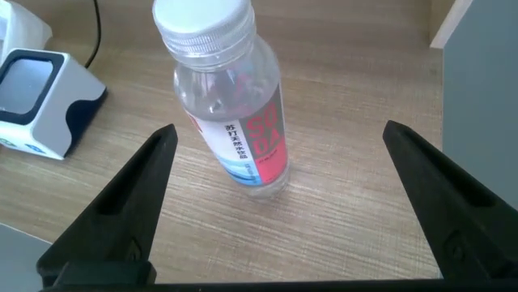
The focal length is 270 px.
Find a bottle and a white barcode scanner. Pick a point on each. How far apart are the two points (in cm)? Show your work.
Bottle: pixel (227, 73), depth ≈ 11.6 cm
White barcode scanner: pixel (53, 93), depth ≈ 29.3 cm
Gap in the image plane ≈ 21.7 cm
Depth gap = 29.3 - 11.6 = 17.7 cm
Total distance = sqrt(gap in the image plane^2 + depth gap^2) = sqrt(21.7^2 + 17.7^2) = 28.0 cm
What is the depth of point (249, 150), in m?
0.163
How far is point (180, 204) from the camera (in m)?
0.278
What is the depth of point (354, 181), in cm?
26.8
